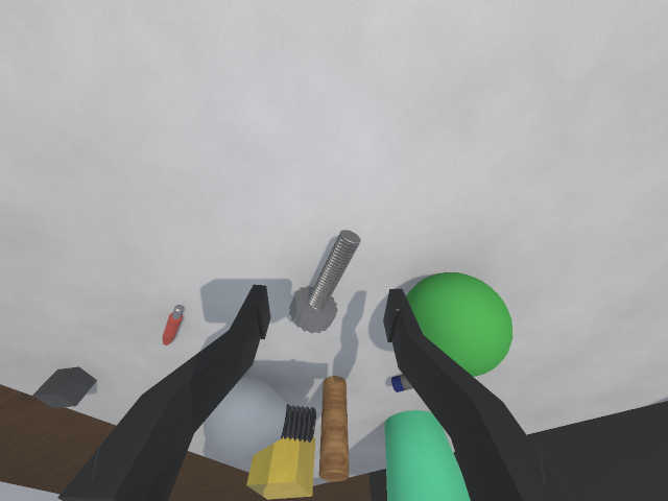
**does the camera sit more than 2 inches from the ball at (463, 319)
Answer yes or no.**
yes

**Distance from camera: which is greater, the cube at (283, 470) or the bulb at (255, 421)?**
the cube

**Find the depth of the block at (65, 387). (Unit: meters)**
0.209 meters

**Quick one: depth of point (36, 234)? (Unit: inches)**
5.7 inches

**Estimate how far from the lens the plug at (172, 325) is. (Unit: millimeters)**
176 millimeters

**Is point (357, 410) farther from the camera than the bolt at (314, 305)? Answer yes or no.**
yes

